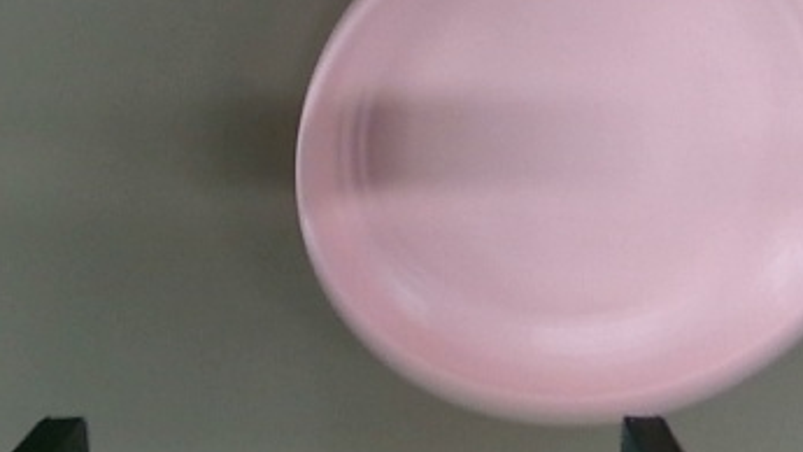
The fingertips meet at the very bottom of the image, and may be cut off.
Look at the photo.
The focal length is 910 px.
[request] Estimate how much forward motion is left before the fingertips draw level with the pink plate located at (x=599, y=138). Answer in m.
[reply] 0.155 m
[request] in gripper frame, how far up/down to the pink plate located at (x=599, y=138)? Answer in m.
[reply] 0.034 m up
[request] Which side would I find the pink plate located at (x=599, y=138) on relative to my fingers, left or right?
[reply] right
